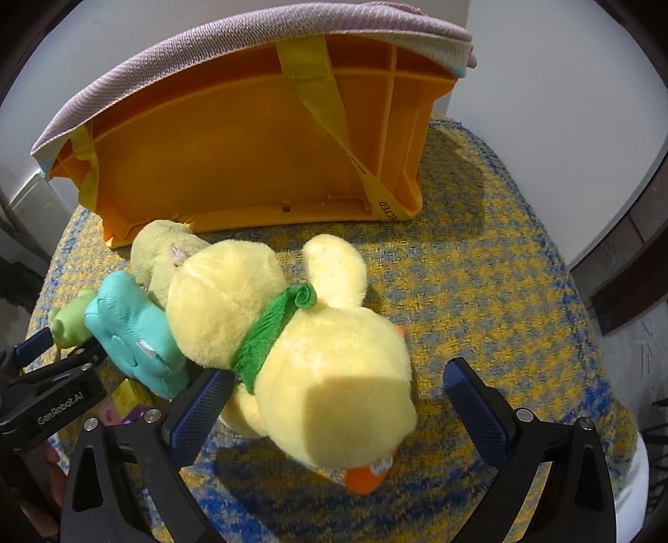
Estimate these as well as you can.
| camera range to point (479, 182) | 7.9 in |
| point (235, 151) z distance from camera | 5.0 in |
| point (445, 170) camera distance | 8.1 in |
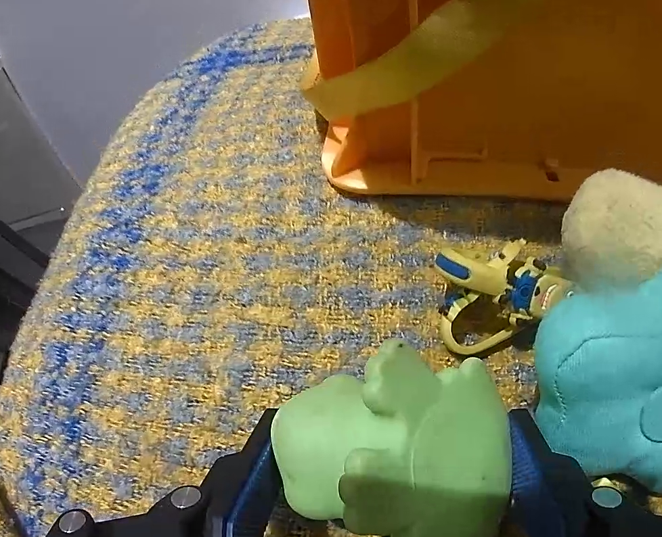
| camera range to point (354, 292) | 5.6 in |
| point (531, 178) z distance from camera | 5.8 in |
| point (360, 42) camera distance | 4.8 in |
